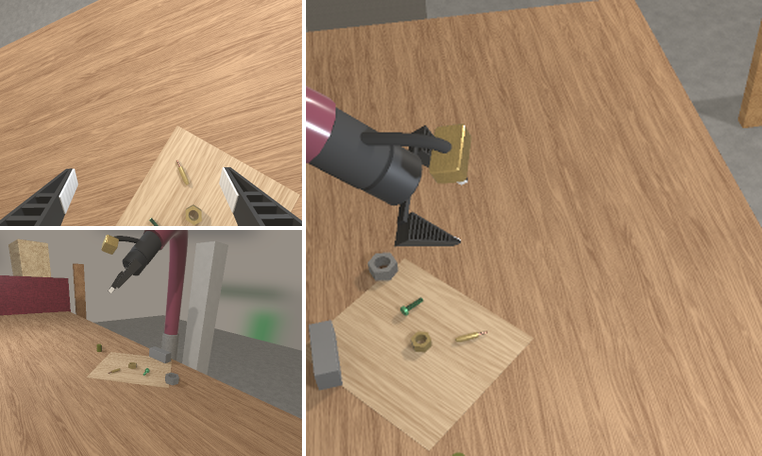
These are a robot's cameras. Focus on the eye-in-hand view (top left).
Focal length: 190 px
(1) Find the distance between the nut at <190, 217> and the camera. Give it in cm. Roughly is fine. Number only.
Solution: 31
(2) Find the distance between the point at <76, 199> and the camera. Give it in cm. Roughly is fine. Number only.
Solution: 38
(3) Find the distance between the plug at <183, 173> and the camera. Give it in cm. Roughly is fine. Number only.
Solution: 34
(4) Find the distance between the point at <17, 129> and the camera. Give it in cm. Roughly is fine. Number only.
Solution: 47
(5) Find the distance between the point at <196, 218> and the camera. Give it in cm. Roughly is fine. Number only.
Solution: 31
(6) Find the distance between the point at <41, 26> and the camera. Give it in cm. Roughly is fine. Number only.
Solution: 198
